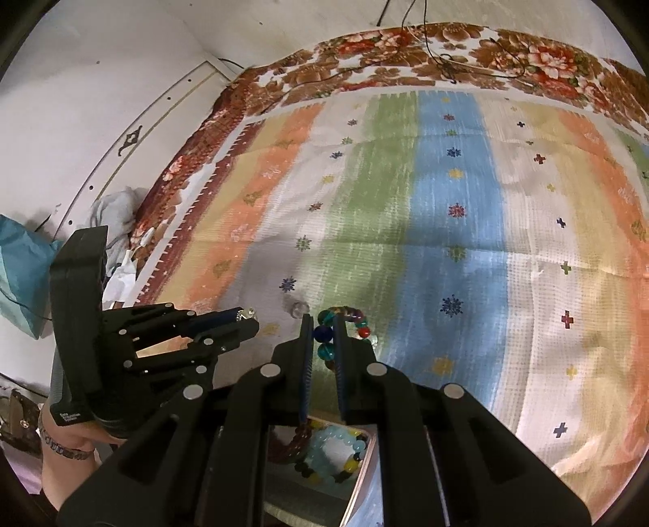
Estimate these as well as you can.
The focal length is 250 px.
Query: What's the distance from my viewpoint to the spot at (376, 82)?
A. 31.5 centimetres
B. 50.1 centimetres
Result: B. 50.1 centimetres
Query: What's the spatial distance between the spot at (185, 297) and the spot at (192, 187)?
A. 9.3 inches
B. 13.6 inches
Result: B. 13.6 inches
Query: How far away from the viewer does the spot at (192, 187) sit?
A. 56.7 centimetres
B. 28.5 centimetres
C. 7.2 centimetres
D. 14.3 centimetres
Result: A. 56.7 centimetres
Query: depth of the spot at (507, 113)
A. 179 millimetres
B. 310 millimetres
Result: B. 310 millimetres
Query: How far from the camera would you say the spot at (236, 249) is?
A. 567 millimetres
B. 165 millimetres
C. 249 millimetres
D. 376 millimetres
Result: D. 376 millimetres
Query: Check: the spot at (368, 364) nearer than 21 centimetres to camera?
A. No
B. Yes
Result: B. Yes
